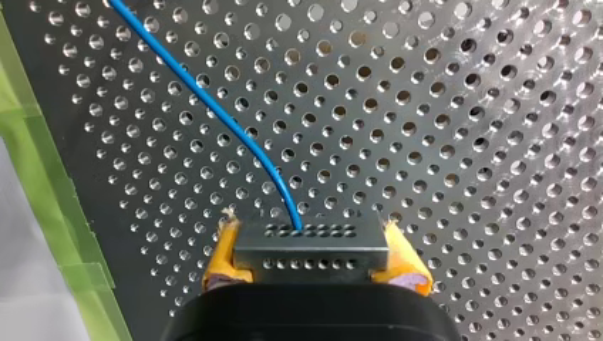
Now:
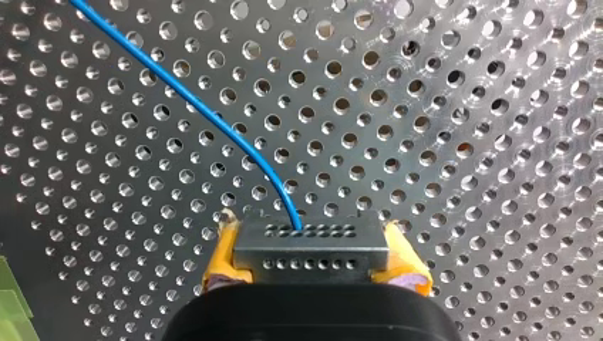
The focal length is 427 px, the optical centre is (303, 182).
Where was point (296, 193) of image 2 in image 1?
[328, 183]
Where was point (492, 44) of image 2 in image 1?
[506, 50]
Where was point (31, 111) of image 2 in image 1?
[99, 110]
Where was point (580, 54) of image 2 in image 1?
[585, 59]
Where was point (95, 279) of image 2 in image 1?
[149, 259]
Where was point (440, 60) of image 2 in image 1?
[458, 64]
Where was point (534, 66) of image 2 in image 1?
[543, 69]
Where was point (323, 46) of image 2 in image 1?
[354, 53]
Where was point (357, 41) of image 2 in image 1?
[385, 49]
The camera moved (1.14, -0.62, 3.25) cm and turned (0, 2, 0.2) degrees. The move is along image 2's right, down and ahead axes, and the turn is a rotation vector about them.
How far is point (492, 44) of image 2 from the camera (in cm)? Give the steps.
Same point in image 1: (506, 50)
Lens distortion: small
Without the rotation = (506, 50) rotated by (0, -2, -0.2) degrees = (488, 51)
Disparity in y = 51 - 44 = 7 px, too small to triangulate
Depth ≈ 21.4 cm
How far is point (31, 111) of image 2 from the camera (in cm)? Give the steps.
Same point in image 1: (99, 110)
Lens distortion: small
Without the rotation = (99, 110) rotated by (0, -2, -0.2) degrees = (80, 109)
Disparity in x = 80 - 31 = 49 px
Pixels from centre = 80 - 303 = -223 px
Depth = (focal length × move right - pixels from centre × move ahead) / disparity = (427 × 1.14 - (-223) × 3.25) / 49 = (486.78 - (-724.75)) / 49 = 1211.53 / 49 = 24.7 cm
